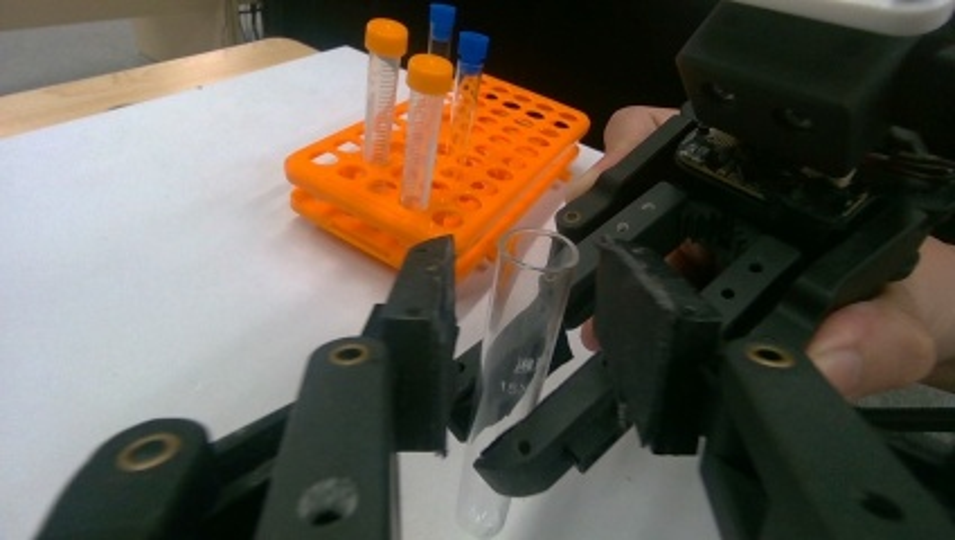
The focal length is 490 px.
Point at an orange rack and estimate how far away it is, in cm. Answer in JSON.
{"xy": [492, 181], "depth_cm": 31.0}
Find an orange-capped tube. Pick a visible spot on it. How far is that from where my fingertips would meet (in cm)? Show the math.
Where the fingertips would meet: at (521, 297), depth ≈ 11.2 cm
Orange-capped tube: at (429, 68), depth ≈ 21.9 cm
Forward = object depth − fingertip depth = 21.9 − 11.2 = 10.7 cm
Right of the fingertips ≈ -3.1 cm
Down from the fingertips ≈ -9.7 cm
Distance = √(forward² + right² + down²) = √(10.7² + (-3.1)² + (-9.7)²) = 14.8 cm
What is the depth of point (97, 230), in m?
0.28
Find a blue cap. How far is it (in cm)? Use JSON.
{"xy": [471, 39], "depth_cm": 26.1}
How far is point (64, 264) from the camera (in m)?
0.26
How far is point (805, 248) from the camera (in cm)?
11.8
